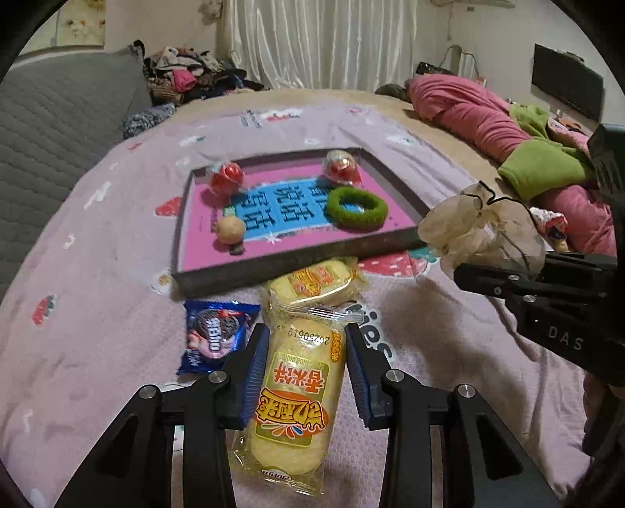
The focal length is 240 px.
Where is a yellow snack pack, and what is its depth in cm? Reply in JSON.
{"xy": [326, 283], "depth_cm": 20.8}
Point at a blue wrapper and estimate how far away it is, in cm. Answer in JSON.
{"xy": [218, 327], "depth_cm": 17.7}
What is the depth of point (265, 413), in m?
0.09
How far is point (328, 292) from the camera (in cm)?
20.2
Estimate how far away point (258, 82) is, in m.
1.77
